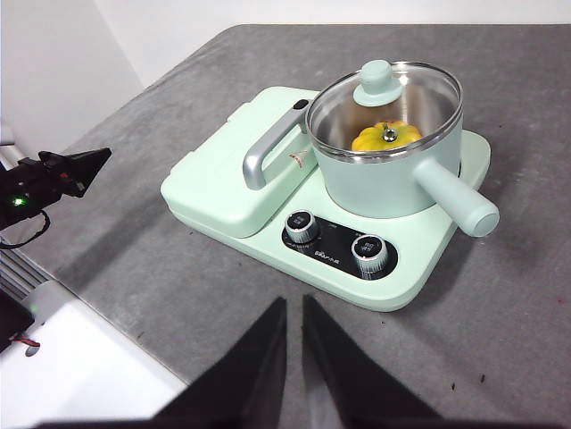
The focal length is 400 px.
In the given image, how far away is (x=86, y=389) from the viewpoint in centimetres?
44.9

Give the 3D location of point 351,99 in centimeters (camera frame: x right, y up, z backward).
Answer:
(6.5, 12.6, -44.8)

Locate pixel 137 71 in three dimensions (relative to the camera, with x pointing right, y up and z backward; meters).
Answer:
(-0.601, 0.549, -1.572)

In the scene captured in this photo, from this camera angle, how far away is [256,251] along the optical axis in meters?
0.453

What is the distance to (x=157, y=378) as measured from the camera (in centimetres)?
43.5

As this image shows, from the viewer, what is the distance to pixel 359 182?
40.2 centimetres

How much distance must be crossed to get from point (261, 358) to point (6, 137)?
1.920ft

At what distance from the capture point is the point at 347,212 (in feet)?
1.477

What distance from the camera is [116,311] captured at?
516 millimetres

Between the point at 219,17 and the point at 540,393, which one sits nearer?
the point at 540,393

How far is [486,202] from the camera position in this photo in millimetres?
324

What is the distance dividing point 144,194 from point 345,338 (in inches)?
25.25

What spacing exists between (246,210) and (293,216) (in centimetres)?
5.4

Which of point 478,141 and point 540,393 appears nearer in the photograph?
point 540,393

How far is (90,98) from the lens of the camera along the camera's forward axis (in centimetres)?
147.6

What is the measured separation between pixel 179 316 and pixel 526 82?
1.944ft

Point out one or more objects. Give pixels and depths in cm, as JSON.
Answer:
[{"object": "lid", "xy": [379, 85], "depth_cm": 38.7}, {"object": "pumpkin", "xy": [385, 136], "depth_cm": 41.4}]
